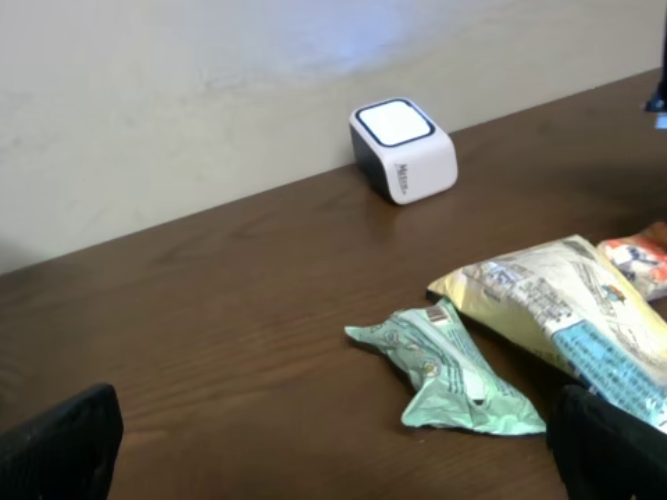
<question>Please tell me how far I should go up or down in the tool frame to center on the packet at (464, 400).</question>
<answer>The gripper should go 117 mm down.</answer>
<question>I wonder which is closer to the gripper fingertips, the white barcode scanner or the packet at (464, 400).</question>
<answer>The packet is the nearer one.</answer>
